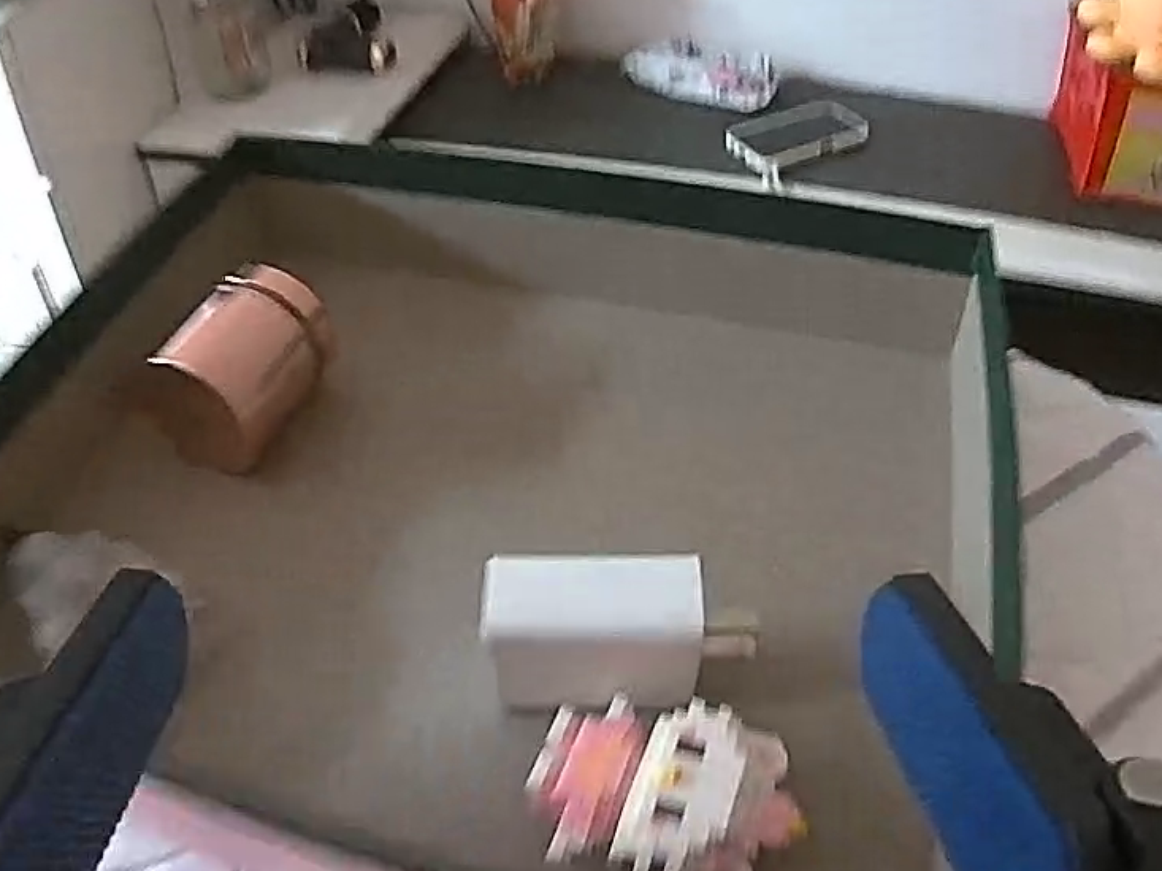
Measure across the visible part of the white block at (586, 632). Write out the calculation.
True span ≈ 4.9 cm
Opposite edges: (481, 632), (703, 632)
Span in pixels = 703 − 481 = 222 px
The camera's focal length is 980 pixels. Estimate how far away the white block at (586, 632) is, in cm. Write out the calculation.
Distance from the camera = focal length × true span / span in pixels = 980 × 4.9 / 222 = 21.6 cm
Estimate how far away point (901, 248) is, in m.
0.305
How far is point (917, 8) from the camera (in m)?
1.111
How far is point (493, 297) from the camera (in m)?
0.362
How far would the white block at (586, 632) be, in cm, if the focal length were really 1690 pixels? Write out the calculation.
Distance from the camera = focal length × true span / span in pixels = 1690 × 4.9 / 222 = 37.3 cm
